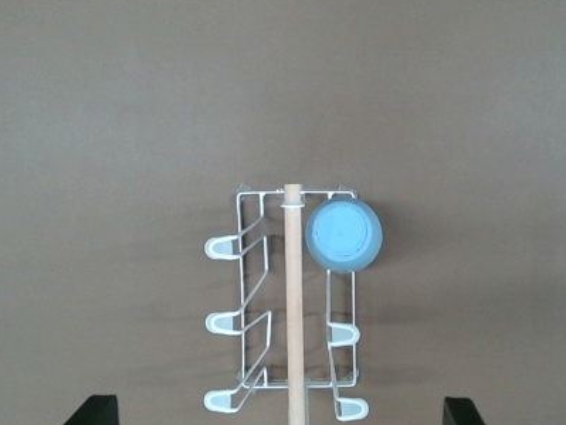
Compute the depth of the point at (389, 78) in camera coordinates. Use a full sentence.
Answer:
The camera's distance to the point at (389, 78) comes out to 61.1 centimetres.
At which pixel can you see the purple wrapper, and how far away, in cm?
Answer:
I can't tell, because I don't see any purple wrapper.
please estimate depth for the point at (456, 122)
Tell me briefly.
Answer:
The point at (456, 122) sits 61.1 centimetres from the camera.
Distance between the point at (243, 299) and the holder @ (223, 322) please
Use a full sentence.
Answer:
The vector from the point at (243, 299) to the holder @ (223, 322) has a length of 14.8 centimetres.
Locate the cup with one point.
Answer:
(345, 234)
